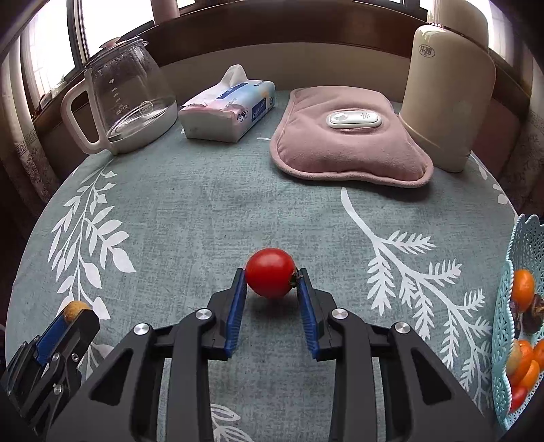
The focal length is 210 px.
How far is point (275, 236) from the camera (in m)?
0.15
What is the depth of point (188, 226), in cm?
16.8
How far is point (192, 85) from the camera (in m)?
0.39
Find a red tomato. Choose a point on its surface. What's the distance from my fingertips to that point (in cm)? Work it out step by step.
Where the fingertips would meet: pixel (271, 280), depth ≈ 12.9 cm
Red tomato: pixel (270, 271), depth ≈ 11.0 cm
Forward = object depth − fingertip depth = 11.0 − 12.9 = -1.9 cm
Right of the fingertips ≈ -0.1 cm
Down from the fingertips ≈ -1.0 cm
Total distance = √(forward² + right² + down²) = √((-1.9)² + (-0.1)² + (-1.0)²) = 2.1 cm
